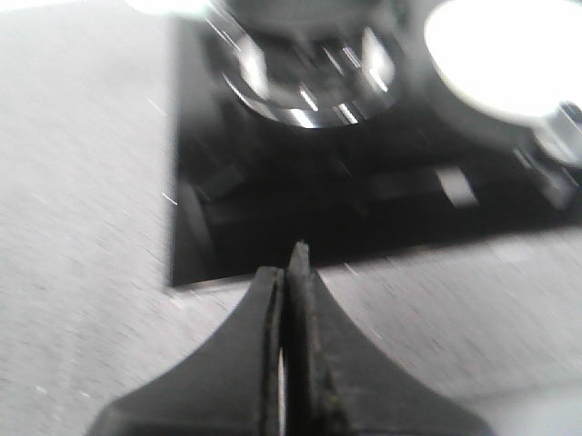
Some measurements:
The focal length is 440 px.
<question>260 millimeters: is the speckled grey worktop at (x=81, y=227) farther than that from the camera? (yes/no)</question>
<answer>yes</answer>
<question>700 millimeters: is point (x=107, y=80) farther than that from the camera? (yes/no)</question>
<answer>no</answer>
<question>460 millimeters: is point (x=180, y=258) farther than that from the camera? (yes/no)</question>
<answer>no</answer>
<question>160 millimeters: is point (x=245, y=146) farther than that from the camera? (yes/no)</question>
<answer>yes</answer>
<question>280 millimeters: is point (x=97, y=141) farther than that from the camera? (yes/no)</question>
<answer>yes</answer>
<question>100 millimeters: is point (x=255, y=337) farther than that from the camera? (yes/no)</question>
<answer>no</answer>
